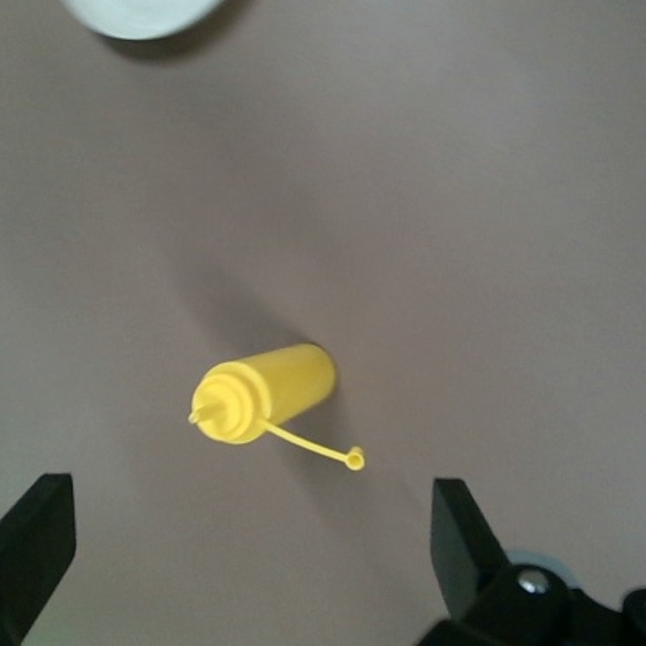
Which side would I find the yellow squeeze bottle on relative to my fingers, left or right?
Left

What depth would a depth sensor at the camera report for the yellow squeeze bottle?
35.9 cm

